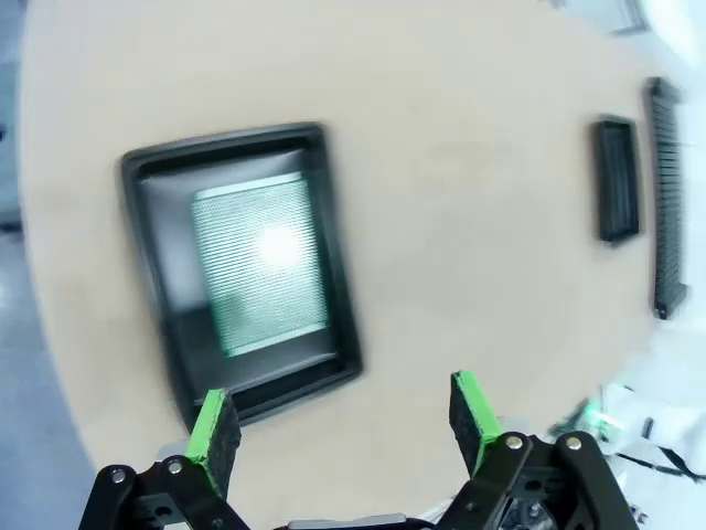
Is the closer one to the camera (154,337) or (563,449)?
(563,449)

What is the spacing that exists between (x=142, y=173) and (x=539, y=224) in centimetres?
40.6

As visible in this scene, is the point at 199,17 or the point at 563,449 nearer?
the point at 563,449

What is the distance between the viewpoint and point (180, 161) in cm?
23.2

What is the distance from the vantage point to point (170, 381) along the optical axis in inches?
10.11

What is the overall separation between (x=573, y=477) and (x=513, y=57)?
1.443 feet

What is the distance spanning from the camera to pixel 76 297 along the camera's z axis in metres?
0.22

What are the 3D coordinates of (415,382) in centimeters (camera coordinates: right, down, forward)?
(6.0, 10.5, 36.3)

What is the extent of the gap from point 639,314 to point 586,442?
2.360ft

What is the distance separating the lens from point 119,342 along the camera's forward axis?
238 mm

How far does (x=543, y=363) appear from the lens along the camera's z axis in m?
0.46

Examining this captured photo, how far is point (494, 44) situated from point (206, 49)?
301 millimetres

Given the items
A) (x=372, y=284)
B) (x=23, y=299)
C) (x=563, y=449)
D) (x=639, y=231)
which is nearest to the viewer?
(x=563, y=449)

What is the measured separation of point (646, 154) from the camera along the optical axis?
582 mm

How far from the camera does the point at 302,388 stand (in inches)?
11.11

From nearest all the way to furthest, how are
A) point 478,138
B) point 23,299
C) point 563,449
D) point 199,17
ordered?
point 563,449
point 199,17
point 478,138
point 23,299

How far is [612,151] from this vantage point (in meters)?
0.50

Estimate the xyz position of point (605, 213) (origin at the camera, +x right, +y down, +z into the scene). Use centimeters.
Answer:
(35.8, -8.0, 48.1)

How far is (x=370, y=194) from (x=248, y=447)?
0.742ft

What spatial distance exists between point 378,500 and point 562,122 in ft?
1.61

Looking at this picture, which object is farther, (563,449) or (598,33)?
(598,33)

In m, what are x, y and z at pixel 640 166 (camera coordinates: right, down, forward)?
(0.516, -0.186, 0.564)

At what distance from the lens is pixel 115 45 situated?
0.21 meters
